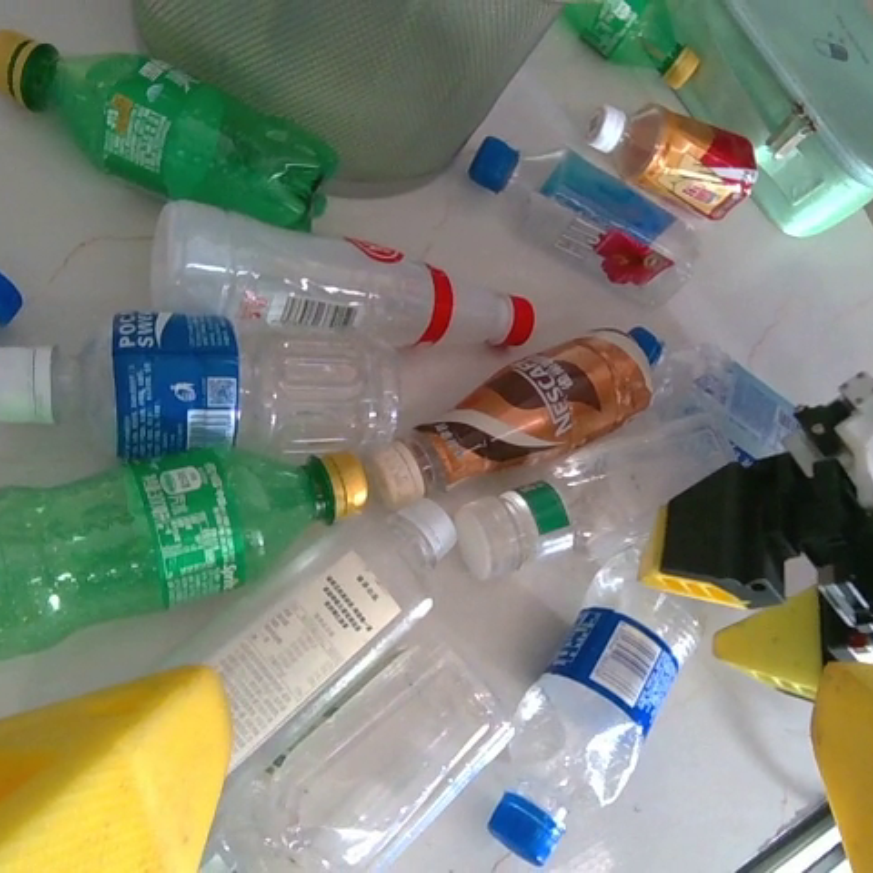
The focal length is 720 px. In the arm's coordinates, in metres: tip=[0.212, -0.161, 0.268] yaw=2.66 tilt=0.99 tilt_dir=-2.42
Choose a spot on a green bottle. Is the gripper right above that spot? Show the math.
Green bottle: at (157, 128)
Going straight down, the gripper lands at: (258, 749)
Error right in the picture ≈ -0.082 m
Error up in the picture ≈ 0.263 m
Picture right, in the arm's axes = (cos(yaw), sin(yaw)) = (cos(2.66), sin(2.66)) = (-0.886, 0.463)
Picture up, in the arm's axes = (-sin(yaw), cos(yaw)) = (-0.463, -0.886)
Move = error right × picture right + error up × picture up = -0.082 × (-0.886, 0.463) + 0.263 × (-0.463, -0.886) = (-0.049, -0.271) m
New position = tip + move = (0.212, -0.161) + (-0.049, -0.271) = (0.163, -0.432) m
Length of the move = √((-0.049)² + (-0.271)²) = 0.275 m
Lined up (within 0.02 m)? 0.275 ≥ 0.02, so no
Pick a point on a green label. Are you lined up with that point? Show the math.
Green label: at (182, 490)
Going straight down, the gripper lands at: (258, 749)
Error right in the picture ≈ -0.041 m
Error up in the picture ≈ 0.089 m
Picture right, in the arm's axes = (cos(yaw), sin(yaw)) = (cos(2.66), sin(2.66)) = (-0.886, 0.463)
Picture up, in the arm's axes = (-sin(yaw), cos(yaw)) = (-0.463, -0.886)
Move = error right × picture right + error up × picture up = -0.041 × (-0.886, 0.463) + 0.089 × (-0.463, -0.886) = (-0.005, -0.098) m
New position = tip + move = (0.212, -0.161) + (-0.005, -0.098) = (0.207, -0.259) m
Length of the move = √((-0.005)² + (-0.098)²) = 0.098 m
Lined up (within 0.02 m)? 0.098 ≥ 0.02, so no
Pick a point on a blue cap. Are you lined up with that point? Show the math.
Blue cap: at (493, 164)
Going straight down, the gripper lands at: (258, 749)
Error right in the picture ≈ 0.100 m
Error up in the picture ≈ 0.340 m
Picture right, in the arm's axes = (cos(yaw), sin(yaw)) = (cos(2.66), sin(2.66)) = (-0.886, 0.463)
Picture up, in the arm's axes = (-sin(yaw), cos(yaw)) = (-0.463, -0.886)
Move = error right × picture right + error up × picture up = 0.100 × (-0.886, 0.463) + 0.340 × (-0.463, -0.886) = (-0.246, -0.255) m
New position = tip + move = (0.212, -0.161) + (-0.246, -0.255) = (-0.034, -0.416) m
Length of the move = √((-0.246)² + (-0.255)²) = 0.354 m
Lined up (within 0.02 m)? 0.354 ≥ 0.02, so no
